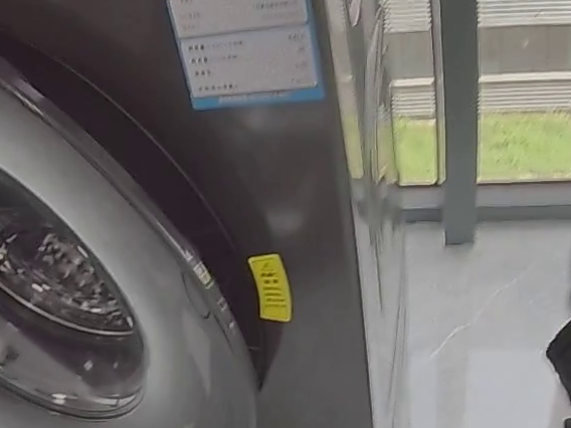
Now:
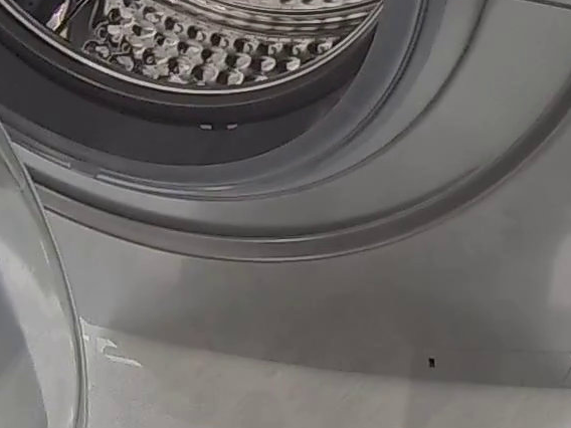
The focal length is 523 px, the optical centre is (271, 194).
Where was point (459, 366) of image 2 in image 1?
out of view
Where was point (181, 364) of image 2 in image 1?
out of view
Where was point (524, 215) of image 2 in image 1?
out of view
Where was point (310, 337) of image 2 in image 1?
out of view
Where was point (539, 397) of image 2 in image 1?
out of view
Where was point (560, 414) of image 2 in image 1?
out of view
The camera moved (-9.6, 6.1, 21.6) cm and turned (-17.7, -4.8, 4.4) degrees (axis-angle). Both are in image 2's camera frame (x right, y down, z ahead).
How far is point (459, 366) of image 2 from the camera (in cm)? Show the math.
In image 1: out of view, so can't triangulate
Depth ≈ 44.1 cm
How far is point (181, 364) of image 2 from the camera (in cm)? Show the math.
In image 1: out of view, so can't triangulate
Depth ≈ 59.7 cm
